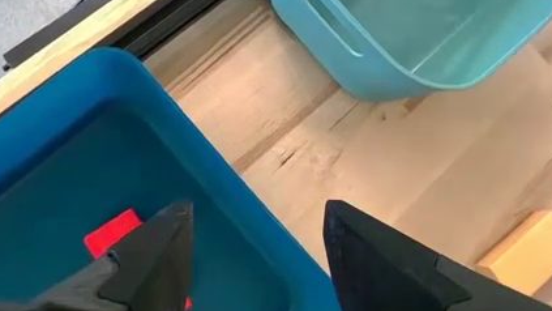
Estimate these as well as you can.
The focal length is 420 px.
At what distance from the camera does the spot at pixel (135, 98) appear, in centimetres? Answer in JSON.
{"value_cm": 24.3}
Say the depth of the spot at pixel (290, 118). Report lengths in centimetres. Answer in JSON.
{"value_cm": 27.6}
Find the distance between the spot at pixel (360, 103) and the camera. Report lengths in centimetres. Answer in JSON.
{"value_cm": 28.9}
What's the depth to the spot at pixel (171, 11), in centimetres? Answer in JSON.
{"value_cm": 25.3}
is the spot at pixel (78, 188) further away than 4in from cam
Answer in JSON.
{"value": true}
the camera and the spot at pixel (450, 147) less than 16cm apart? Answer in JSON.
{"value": false}
